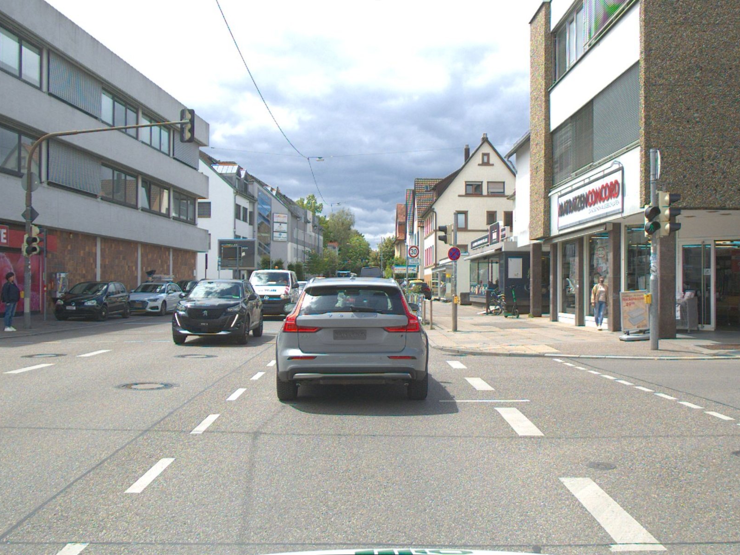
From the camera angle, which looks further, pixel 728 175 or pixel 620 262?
pixel 620 262

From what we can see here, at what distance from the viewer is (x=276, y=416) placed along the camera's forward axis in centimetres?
818

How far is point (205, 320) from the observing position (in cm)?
1796

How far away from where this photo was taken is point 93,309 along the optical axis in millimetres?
27776

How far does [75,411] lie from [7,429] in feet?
3.16

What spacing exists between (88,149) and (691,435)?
3242 centimetres

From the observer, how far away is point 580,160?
23.1m

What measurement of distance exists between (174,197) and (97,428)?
137 ft

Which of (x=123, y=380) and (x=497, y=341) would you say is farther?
(x=497, y=341)

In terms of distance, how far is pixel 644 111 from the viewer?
16835mm

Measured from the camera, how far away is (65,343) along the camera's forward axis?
18653 mm

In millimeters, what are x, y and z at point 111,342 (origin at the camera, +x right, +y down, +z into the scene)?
(-6504, 1545, 18810)

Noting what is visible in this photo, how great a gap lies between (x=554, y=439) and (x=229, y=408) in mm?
3712

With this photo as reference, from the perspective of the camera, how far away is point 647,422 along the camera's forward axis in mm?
7618

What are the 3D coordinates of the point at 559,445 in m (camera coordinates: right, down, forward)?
(1.71, 1.44, 6.73)

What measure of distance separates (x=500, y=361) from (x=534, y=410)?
19.0 feet

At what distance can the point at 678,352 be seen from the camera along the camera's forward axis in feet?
47.6

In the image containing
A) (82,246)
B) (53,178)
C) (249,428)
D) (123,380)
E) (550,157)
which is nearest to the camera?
(249,428)

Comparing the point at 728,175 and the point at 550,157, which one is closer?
the point at 728,175

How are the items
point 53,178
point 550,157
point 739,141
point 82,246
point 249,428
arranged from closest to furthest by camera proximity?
point 249,428 → point 739,141 → point 550,157 → point 53,178 → point 82,246

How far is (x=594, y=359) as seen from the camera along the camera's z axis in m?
14.1

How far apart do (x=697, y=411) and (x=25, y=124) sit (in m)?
27.6

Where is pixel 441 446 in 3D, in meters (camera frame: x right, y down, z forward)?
(0.64, 1.44, 6.69)
